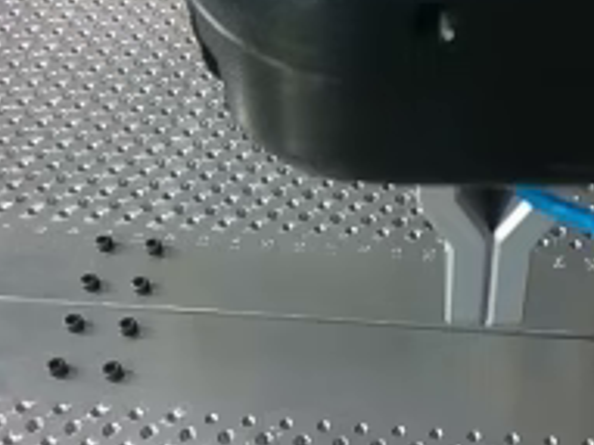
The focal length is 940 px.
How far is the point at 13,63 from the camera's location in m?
0.72

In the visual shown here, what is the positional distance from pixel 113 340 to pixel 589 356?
26.8 cm

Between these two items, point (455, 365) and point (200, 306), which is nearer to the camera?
point (455, 365)

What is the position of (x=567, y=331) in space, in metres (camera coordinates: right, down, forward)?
(0.154, 0.062, 0.526)

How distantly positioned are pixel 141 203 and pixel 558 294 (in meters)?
0.27

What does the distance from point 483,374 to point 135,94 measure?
1.085 feet

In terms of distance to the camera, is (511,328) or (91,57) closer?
(511,328)

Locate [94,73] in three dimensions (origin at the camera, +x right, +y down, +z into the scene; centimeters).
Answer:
(-14.4, -10.7, 71.1)

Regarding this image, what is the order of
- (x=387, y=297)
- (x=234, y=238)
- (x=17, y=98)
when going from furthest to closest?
(x=17, y=98) > (x=234, y=238) > (x=387, y=297)

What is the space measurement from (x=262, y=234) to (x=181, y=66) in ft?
0.59

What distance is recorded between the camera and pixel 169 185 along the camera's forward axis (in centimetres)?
62.9

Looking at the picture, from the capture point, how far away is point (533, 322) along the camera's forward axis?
0.53m

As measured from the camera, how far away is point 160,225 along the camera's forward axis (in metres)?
0.61

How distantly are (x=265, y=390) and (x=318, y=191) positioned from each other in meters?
0.15

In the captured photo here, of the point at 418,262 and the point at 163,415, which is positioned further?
the point at 418,262

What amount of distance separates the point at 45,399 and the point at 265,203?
17.9 cm

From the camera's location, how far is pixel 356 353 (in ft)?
1.73

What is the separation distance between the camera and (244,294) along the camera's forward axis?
22.19 inches

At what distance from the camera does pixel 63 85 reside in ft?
2.31

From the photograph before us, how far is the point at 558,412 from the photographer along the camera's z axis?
1.612 feet

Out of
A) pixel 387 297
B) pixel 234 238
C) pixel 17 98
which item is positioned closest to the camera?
pixel 387 297

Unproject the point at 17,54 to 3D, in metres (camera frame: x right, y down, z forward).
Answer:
(-0.203, -0.123, 0.732)

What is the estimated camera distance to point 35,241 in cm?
60.4
